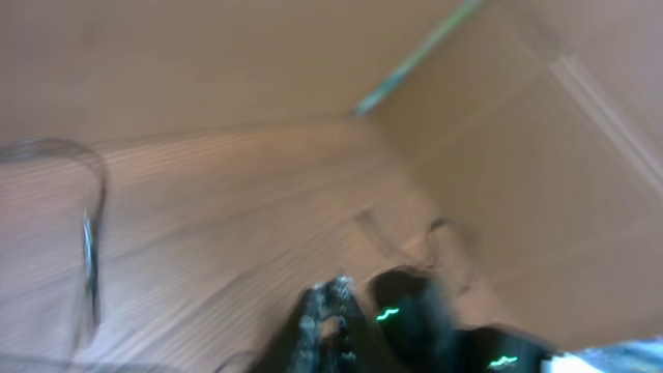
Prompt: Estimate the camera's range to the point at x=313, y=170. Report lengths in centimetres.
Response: Estimated at 73.0 centimetres.

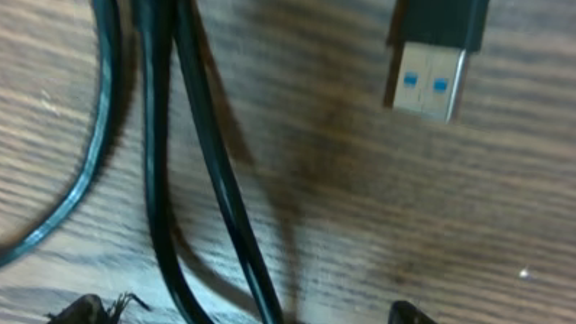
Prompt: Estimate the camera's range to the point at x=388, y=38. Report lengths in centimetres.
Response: Estimated at 9.6 centimetres.

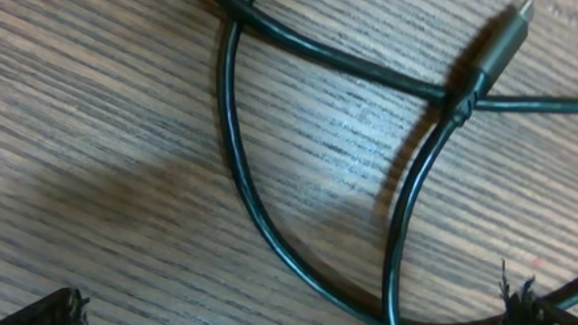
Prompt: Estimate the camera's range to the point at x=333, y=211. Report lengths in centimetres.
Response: Estimated at 13.0 centimetres.

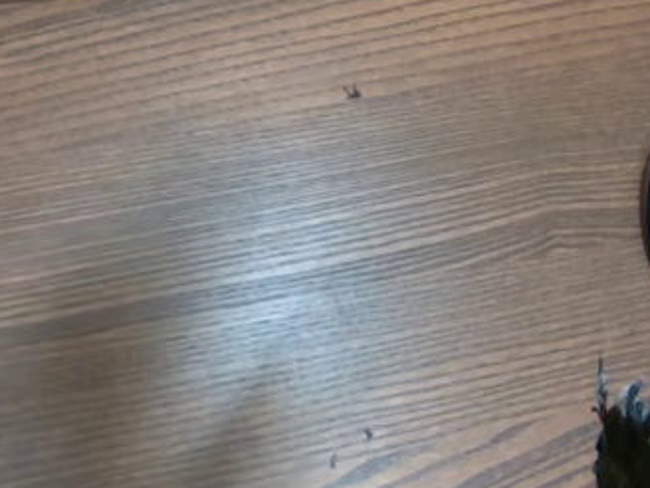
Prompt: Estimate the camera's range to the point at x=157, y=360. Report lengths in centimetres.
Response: Estimated at 30.3 centimetres.

